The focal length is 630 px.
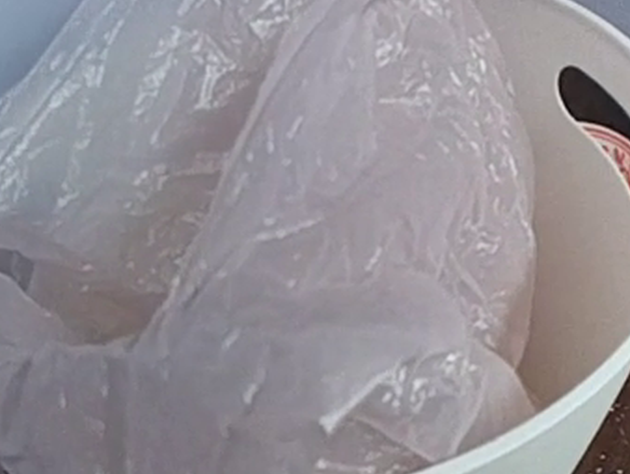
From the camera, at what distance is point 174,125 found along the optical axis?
218mm

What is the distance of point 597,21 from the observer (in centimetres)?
18.5

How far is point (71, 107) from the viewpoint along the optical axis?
21.0 cm

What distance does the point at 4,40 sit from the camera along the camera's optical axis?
0.484 metres

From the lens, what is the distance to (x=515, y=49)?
0.228m

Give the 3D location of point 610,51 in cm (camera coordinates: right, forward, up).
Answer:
(9.6, 18.2, 6.0)

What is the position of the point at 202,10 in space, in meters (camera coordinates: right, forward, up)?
(-0.039, 0.217, 0.083)

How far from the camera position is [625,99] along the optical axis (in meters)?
0.178

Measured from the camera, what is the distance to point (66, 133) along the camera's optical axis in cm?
20.9

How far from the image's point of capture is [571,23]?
198 millimetres
